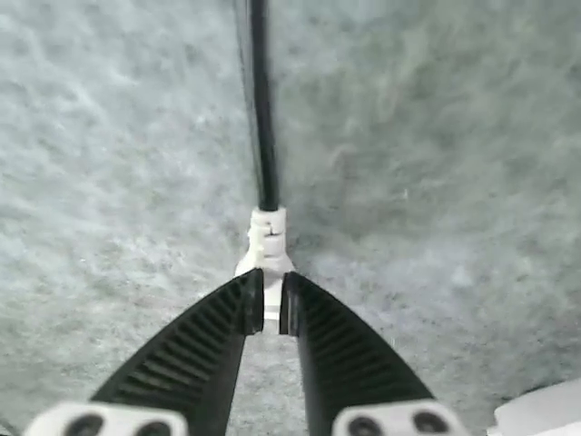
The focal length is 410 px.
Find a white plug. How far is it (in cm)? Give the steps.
Pixel: (267, 254)
Endpoints: (245, 255), (293, 269)
Apparent size = √((293 − 245)² + (269 − 255)²) = 50 px
Physical size ≈ 1.6 cm
Depth = focal length × physical size ÷ apparent size = 410 × 1.6 ÷ 50 = 13.1 cm
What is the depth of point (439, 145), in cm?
10.5
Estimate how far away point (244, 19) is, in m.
0.088
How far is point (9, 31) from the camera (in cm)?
9.0
